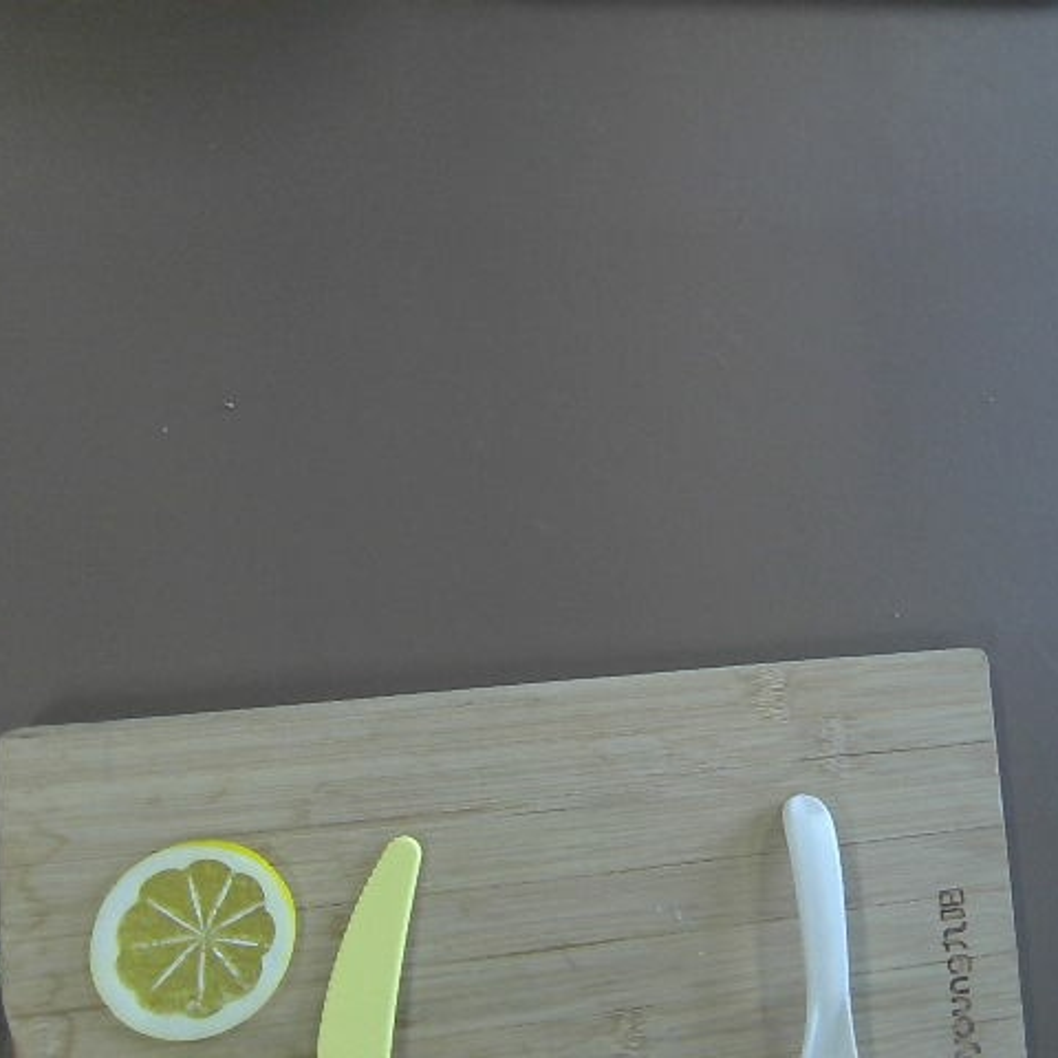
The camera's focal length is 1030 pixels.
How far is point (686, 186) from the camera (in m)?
0.388
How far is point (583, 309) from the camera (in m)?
0.375
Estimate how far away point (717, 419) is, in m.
0.381
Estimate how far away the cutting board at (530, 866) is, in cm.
33.3
